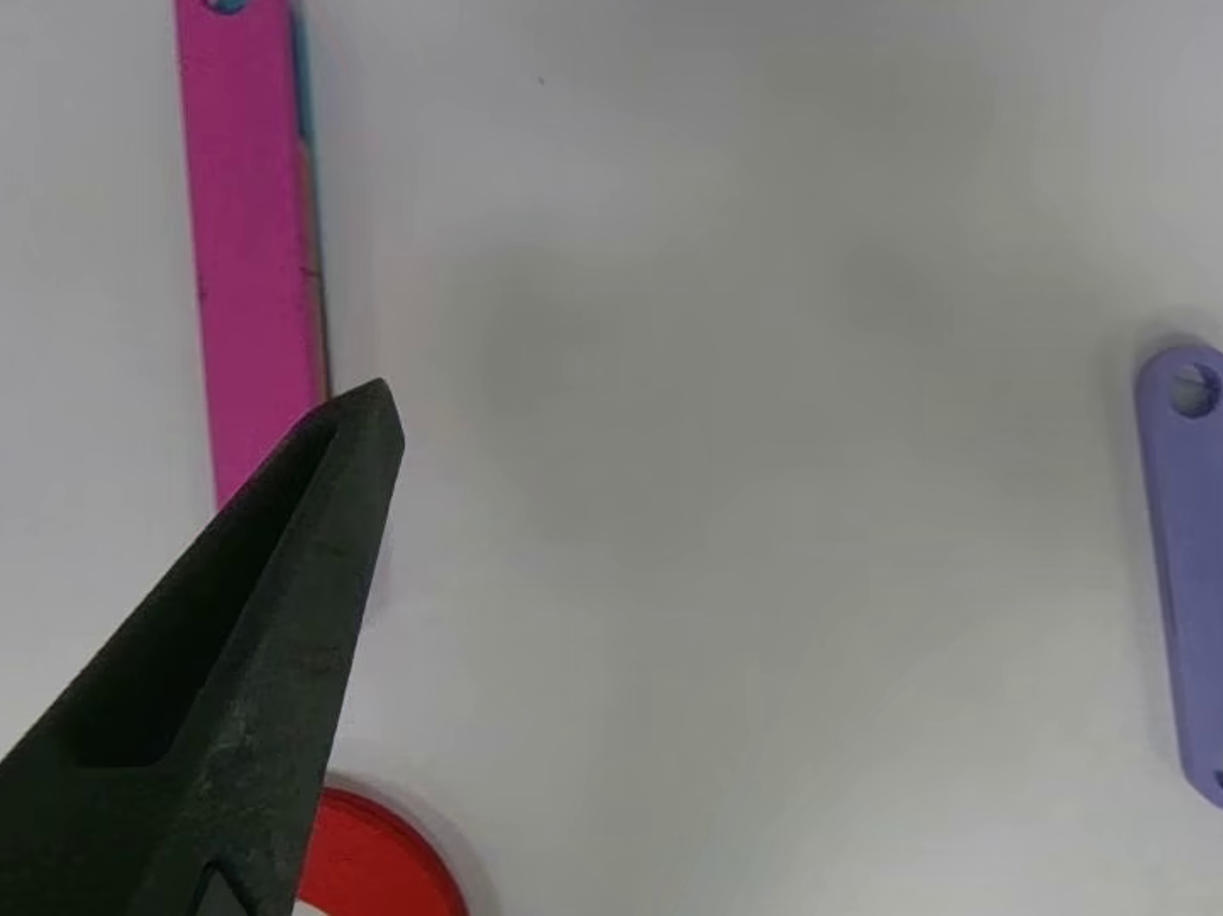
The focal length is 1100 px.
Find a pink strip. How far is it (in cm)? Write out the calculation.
Location: (253, 212)
Endpoints: (191, 223), (313, 213)
Apparent size = sqrt((313 - 191)^2 + (223 - 213)^2) = 122 px
Physical size ≈ 2.1 cm
Depth = focal length * physical size / apparent size = 1100 * 2.1 / 122 = 18.9 cm
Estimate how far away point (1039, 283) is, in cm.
20.7
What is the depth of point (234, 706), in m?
0.079
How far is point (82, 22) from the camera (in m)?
0.212
